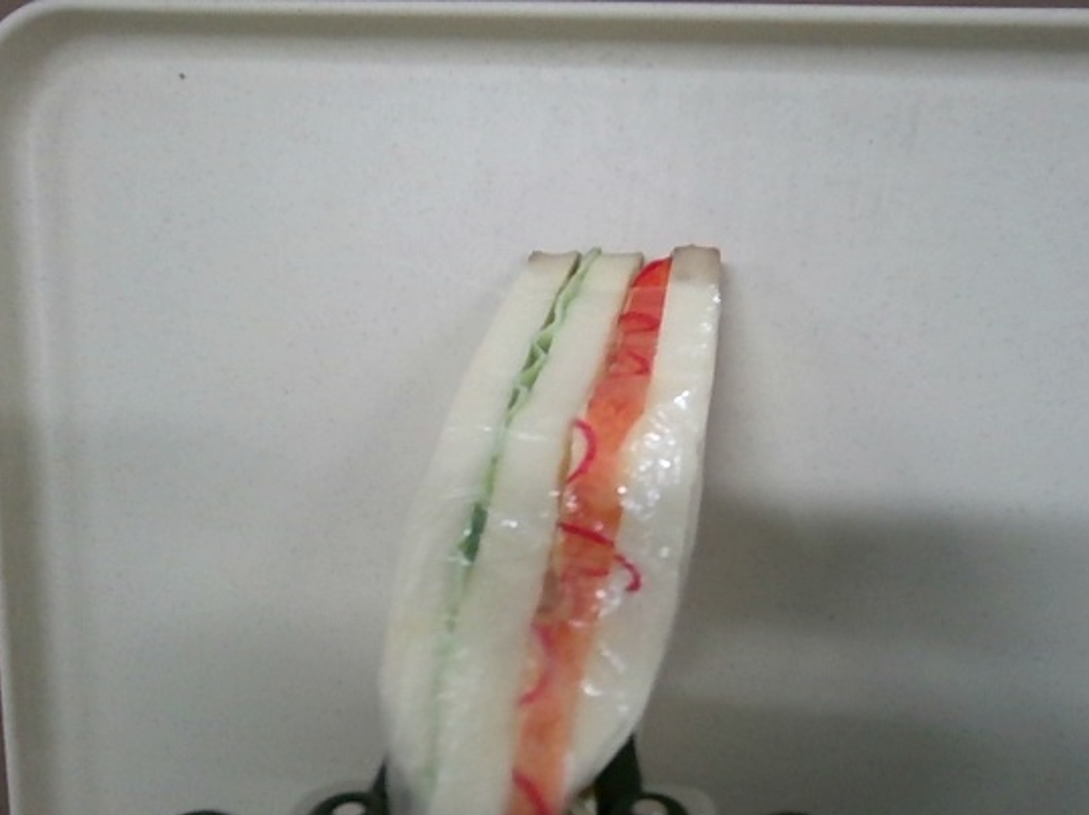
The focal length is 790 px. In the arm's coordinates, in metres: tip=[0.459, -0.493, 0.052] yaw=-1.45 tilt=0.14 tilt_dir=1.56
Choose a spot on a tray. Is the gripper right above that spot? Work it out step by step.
Tray: pixel (256, 217)
Spot straight below the gripper: (524, 747)
Error right in the image ≈ -0.077 m
Error up in the image ≈ 0.118 m
Image right, in the arm's axes = (cos(yaw), sin(yaw)) = (cos(-1.45), sin(-1.45)) = (0.121, -0.993)
Image up, in the arm's axes = (-sin(yaw), cos(yaw)) = (0.993, 0.121)
Move = error right × image right + error up × image up = -0.077 × (0.121, -0.993) + 0.118 × (0.993, 0.121) = (0.108, 0.091) m
New position = tip + move = (0.459, -0.493) + (0.108, 0.091) = (0.567, -0.402) m
Length of the move = √(0.108² + 0.091²) = 0.141 m
Lined up (within 0.02 m)? 0.141 ≥ 0.02, so no
